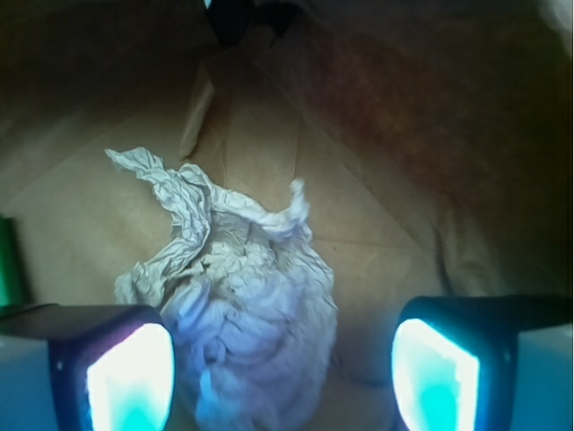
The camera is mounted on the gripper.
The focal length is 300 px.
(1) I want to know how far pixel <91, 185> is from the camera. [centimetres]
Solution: 10.7 centimetres
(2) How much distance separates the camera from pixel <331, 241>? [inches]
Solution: 4.7 inches
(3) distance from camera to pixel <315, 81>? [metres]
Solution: 0.122 metres
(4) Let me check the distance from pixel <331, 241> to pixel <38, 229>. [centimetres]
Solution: 11.0 centimetres
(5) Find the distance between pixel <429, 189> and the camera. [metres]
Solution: 0.129 metres
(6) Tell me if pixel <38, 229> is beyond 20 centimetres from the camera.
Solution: No
